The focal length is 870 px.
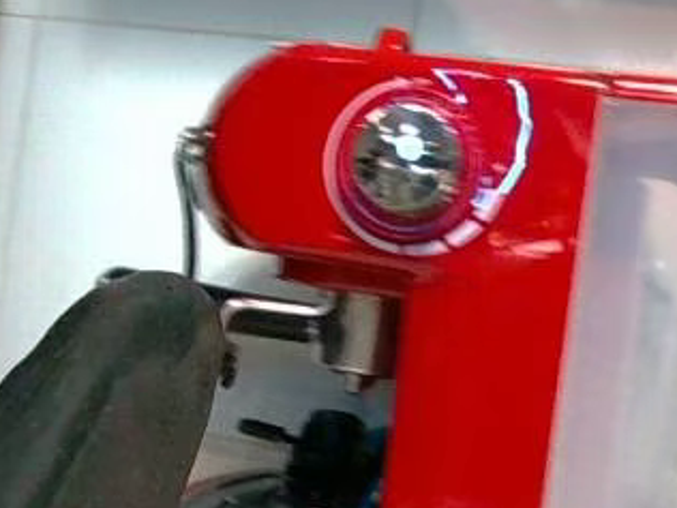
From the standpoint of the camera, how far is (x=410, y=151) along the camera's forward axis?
35.6 centimetres

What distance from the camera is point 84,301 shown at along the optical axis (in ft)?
0.291

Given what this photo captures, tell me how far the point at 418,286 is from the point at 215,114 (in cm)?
12.0

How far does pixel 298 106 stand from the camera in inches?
14.89

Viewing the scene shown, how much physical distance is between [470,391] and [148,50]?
39.5cm

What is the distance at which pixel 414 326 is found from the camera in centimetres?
36.7

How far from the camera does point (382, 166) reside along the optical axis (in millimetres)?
360

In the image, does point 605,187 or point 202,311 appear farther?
point 605,187

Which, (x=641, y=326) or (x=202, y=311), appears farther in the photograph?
(x=641, y=326)

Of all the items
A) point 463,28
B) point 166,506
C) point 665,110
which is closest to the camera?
point 166,506

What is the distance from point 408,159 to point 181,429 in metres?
0.276

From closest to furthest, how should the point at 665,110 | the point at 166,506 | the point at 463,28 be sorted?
the point at 166,506 → the point at 665,110 → the point at 463,28

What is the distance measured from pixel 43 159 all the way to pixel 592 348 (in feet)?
1.517

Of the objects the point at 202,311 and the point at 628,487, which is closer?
the point at 202,311

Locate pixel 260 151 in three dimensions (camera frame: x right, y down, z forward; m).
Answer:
(-0.034, -0.045, 0.383)

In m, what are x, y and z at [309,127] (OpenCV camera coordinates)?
(-0.012, -0.055, 0.377)

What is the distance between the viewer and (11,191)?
2.199ft

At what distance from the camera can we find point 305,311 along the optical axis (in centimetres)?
44.1

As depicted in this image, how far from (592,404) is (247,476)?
249 mm

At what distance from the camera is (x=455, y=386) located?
0.361 metres

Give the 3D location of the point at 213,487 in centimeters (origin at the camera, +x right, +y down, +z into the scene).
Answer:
(-7.0, 13.2, 50.2)

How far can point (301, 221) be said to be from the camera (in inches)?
14.88

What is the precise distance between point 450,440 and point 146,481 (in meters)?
0.292
